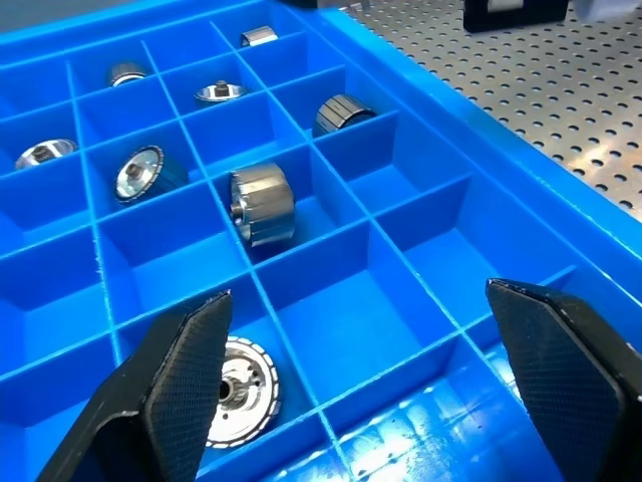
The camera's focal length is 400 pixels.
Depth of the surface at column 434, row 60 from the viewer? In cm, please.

31.9 cm

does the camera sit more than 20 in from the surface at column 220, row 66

no

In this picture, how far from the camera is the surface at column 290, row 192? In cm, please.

17.5 cm

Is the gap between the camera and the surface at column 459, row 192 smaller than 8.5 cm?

no

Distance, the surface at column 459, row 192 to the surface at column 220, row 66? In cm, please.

17.6 cm

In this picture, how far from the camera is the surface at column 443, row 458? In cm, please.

13.4 cm

